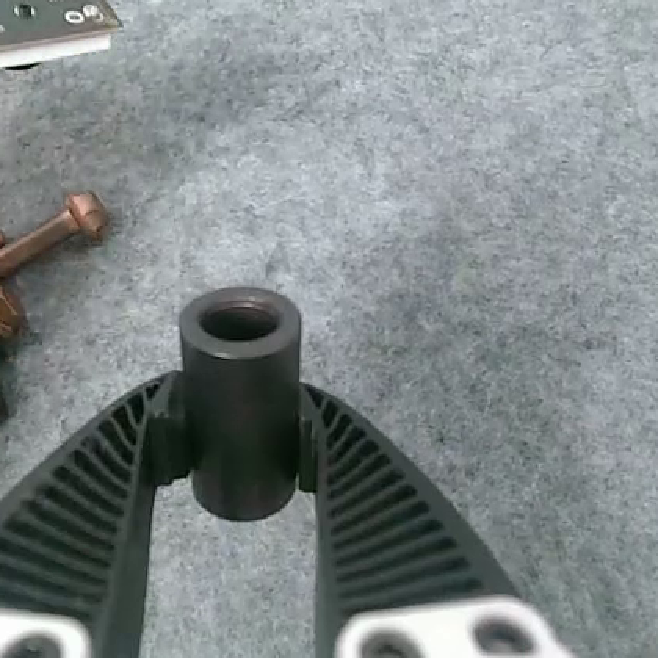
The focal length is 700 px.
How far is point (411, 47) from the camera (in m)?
0.288
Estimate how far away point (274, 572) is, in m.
0.213
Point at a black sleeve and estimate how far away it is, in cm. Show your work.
Pixel: (240, 361)
Endpoints: (180, 400), (299, 407)
Size in pixels = √((299 − 180)² + (407 − 400)²) = 119 px
Actual size ≈ 2.0 cm
Depth = focal length × actual size / size in pixels = 700 × 2.0 / 119 = 11.8 cm
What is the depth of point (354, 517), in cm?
9.7
